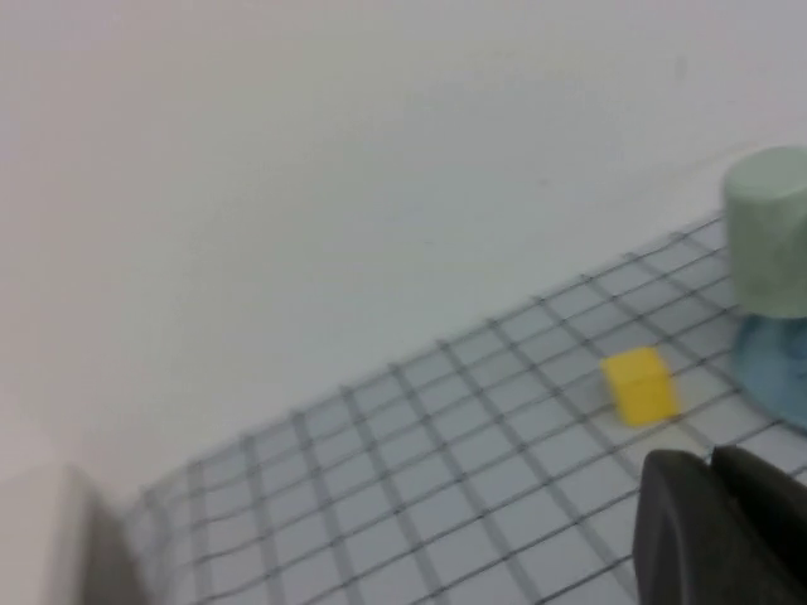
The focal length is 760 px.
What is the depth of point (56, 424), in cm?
65.9
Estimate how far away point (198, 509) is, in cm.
63.1
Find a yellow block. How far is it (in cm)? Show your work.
Location: (637, 374)
Edges: (629, 350), (652, 421)
Apparent size = sqrt((652 - 629)**2 + (421 - 350)**2) = 75 px
Physical size ~ 5.1 cm
Depth = focal length * physical size / apparent size = 760 * 5.1 / 75 = 51.7 cm
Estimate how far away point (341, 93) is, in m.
0.60
